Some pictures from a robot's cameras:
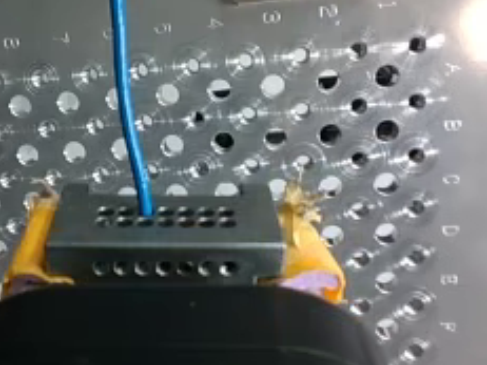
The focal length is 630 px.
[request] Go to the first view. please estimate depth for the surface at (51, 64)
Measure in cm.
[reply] 23.8
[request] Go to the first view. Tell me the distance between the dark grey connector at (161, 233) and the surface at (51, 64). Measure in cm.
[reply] 14.7
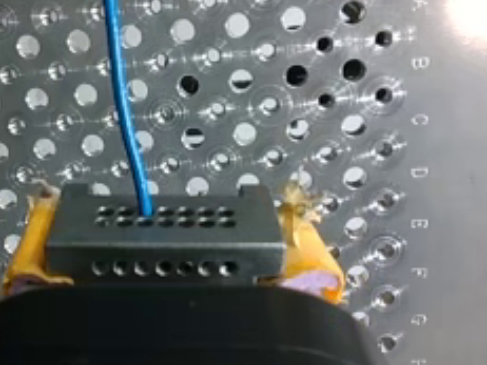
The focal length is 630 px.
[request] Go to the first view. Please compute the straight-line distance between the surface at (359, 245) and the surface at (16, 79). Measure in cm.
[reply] 14.9
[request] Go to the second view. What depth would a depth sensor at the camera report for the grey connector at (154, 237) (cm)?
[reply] 11.4
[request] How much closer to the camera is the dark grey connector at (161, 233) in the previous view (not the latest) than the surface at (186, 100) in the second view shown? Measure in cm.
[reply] 12.2
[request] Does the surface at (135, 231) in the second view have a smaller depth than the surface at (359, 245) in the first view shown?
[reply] yes
